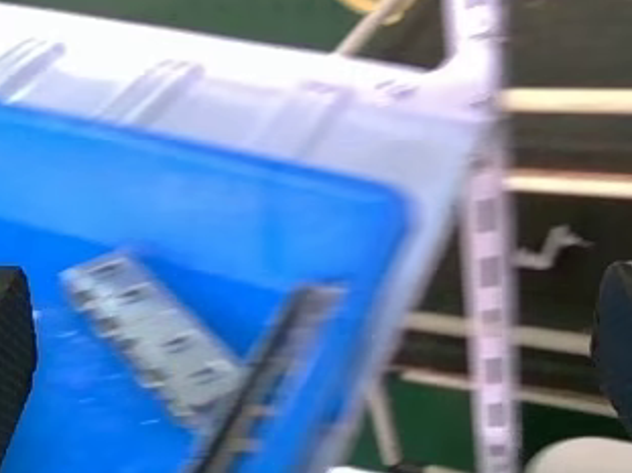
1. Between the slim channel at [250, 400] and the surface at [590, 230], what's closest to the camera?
slim channel at [250, 400]
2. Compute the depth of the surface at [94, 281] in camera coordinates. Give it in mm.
421
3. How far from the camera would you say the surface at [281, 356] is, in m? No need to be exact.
0.39
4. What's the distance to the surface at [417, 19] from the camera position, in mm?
1328
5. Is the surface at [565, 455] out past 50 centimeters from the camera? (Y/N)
Y
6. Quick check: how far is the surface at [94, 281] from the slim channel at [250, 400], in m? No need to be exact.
0.11
